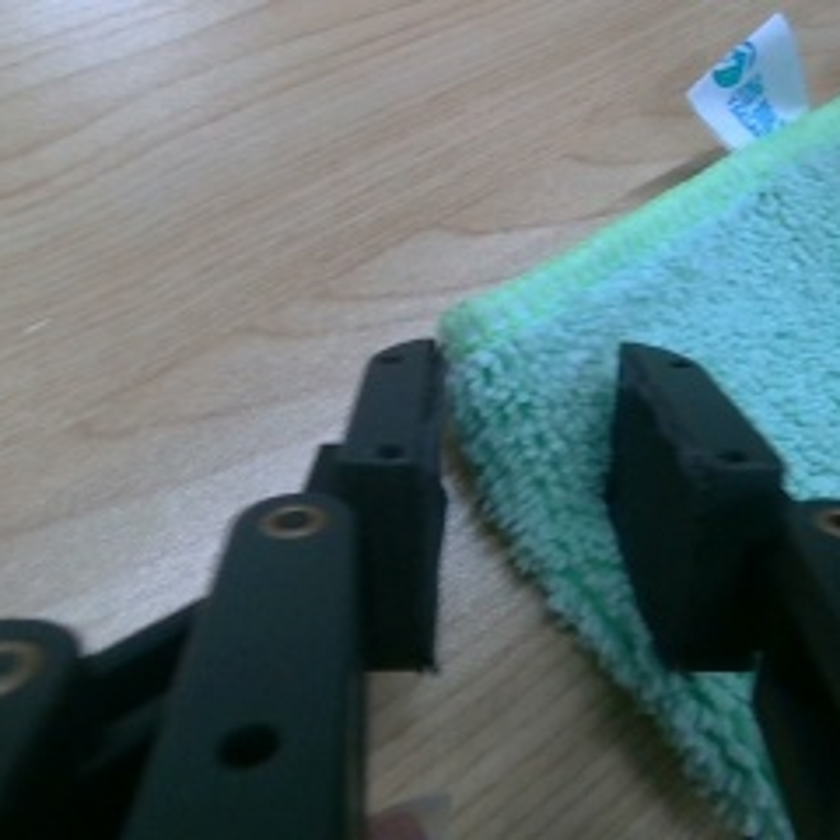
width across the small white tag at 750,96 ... 2 cm.
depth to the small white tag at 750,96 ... 12 cm.
